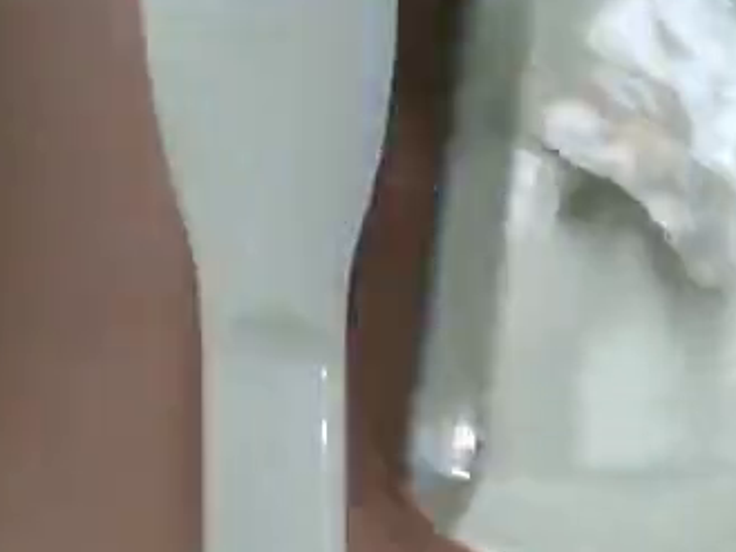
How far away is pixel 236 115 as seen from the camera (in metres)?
0.114

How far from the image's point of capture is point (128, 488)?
0.239 metres

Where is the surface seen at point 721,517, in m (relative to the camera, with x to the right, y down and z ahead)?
(0.083, 0.057, 0.204)

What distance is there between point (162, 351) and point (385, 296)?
0.069 meters

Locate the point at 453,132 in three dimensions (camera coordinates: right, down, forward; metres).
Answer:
(0.018, -0.030, 0.186)

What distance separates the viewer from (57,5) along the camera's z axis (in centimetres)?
21.2

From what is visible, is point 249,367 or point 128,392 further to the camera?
point 128,392

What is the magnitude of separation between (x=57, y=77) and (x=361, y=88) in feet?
0.412

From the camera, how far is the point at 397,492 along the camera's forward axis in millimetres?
239

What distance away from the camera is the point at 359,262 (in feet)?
0.638

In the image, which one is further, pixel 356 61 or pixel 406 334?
pixel 406 334

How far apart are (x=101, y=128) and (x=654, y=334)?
142mm

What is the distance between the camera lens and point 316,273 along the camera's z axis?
12.0 centimetres

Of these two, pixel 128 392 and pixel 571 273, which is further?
pixel 128 392

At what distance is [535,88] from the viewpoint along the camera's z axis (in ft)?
0.594

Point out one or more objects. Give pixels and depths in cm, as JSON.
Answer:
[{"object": "brush", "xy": [269, 83], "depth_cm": 11.3}, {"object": "paper", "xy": [672, 110], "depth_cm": 18.0}]

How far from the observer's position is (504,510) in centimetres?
20.2
